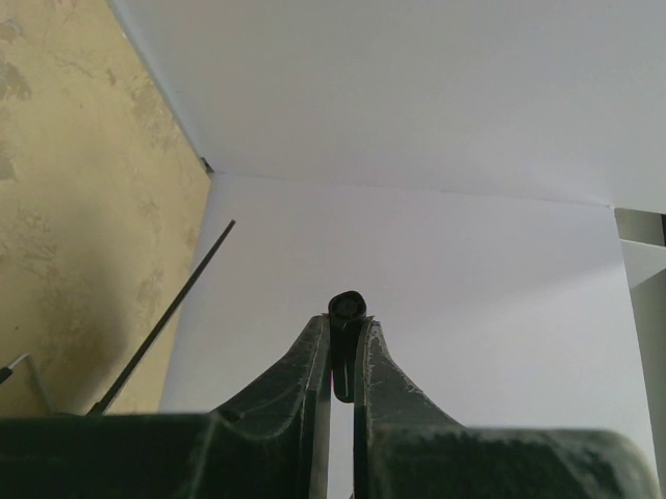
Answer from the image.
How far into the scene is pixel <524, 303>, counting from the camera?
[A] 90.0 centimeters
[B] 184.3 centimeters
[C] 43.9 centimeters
[A]
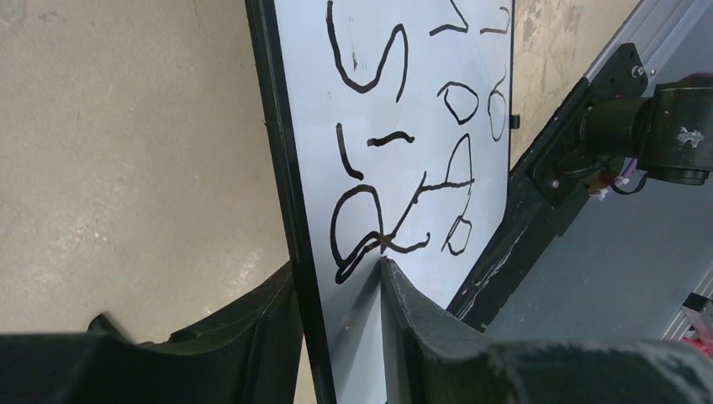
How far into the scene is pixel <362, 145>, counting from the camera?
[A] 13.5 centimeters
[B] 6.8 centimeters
[A]
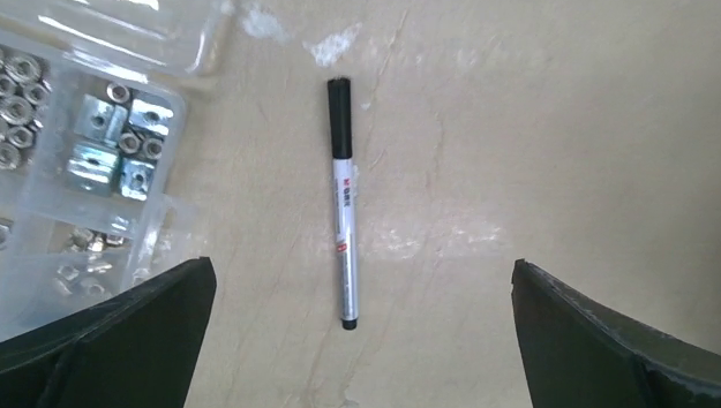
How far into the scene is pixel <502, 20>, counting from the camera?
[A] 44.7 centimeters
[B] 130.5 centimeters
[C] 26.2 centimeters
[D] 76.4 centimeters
[C]
